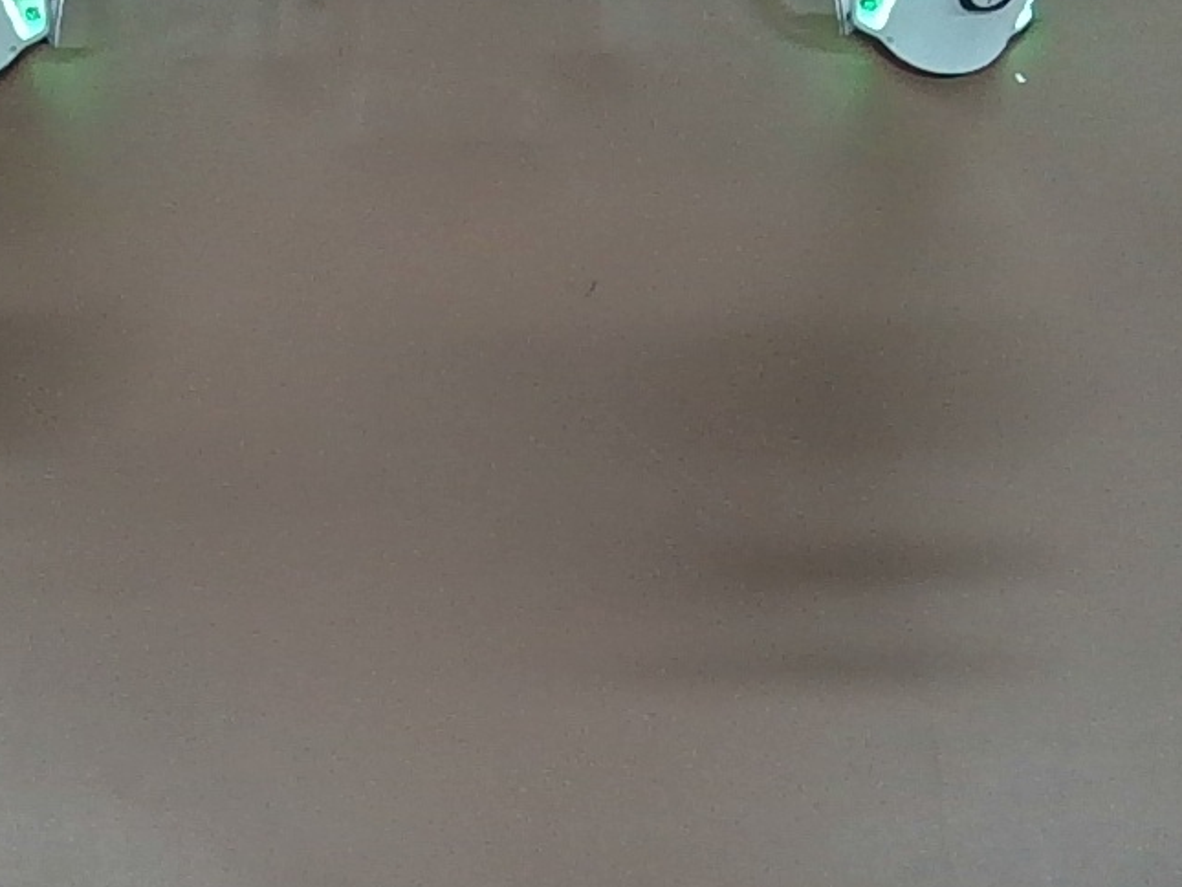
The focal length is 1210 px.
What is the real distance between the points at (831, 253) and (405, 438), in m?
0.463
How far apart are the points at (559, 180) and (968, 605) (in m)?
0.565
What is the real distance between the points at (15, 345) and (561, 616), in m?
0.592
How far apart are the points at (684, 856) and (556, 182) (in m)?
0.660
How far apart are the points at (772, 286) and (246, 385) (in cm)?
52.5
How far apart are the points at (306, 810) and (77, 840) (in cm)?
19.5
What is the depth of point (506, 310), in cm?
118.7
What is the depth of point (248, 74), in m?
1.292
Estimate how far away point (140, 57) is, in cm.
130.5
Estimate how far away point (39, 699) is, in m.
1.065
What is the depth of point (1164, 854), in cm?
100.0
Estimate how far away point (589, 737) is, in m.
1.038
